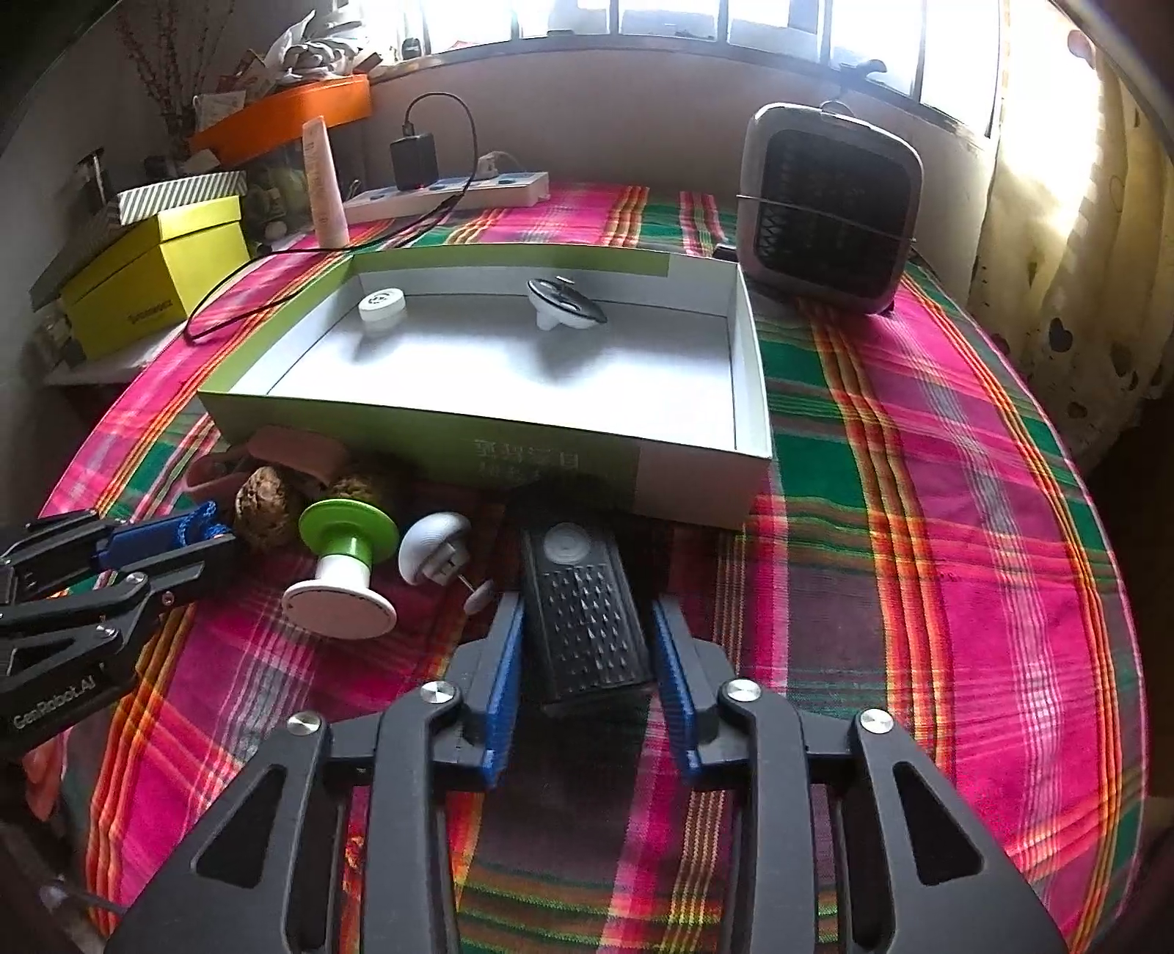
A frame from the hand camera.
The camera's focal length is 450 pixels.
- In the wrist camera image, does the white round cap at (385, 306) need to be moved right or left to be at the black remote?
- right
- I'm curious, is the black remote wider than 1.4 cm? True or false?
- true
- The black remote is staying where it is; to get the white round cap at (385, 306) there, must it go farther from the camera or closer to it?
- closer
